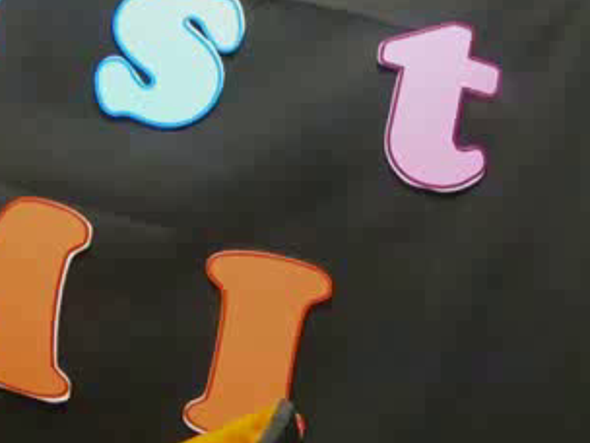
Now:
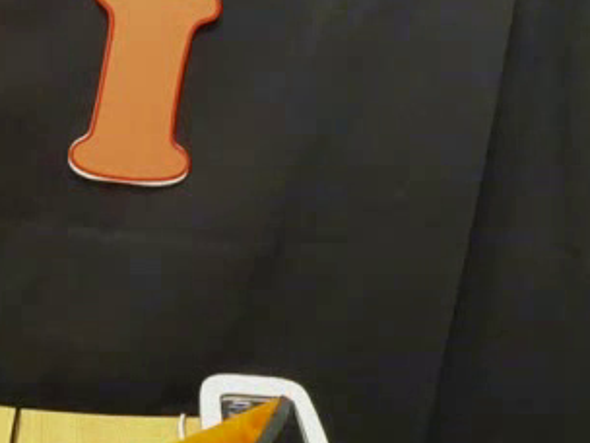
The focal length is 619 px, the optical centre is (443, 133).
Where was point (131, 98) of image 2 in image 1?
[245, 369]
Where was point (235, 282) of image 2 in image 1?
out of view
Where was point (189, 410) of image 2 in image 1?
out of view
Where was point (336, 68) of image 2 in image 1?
[454, 336]
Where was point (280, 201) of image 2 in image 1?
out of view
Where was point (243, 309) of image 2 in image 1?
out of view
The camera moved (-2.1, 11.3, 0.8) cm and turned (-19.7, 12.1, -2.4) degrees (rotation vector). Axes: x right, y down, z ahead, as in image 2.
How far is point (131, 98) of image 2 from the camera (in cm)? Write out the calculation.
Match in image 1: (245, 369)
Lens distortion: too large to triangulate
Depth by eye: about 63.9 cm
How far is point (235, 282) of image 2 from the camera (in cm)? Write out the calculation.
Match in image 1: out of view, so can't triangulate
Depth by eye: about 76.8 cm
